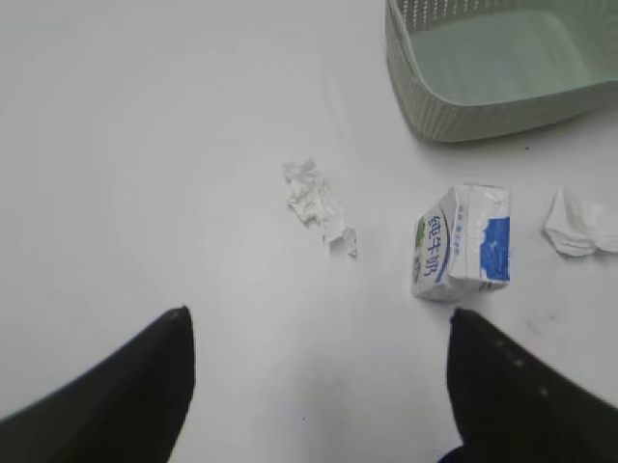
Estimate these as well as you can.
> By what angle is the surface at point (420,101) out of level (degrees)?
81
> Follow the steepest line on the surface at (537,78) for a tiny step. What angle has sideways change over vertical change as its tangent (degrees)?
90
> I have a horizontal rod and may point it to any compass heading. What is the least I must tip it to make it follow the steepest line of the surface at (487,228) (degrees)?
14
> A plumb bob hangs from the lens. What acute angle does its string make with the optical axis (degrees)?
15
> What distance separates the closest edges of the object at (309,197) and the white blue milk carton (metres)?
0.046
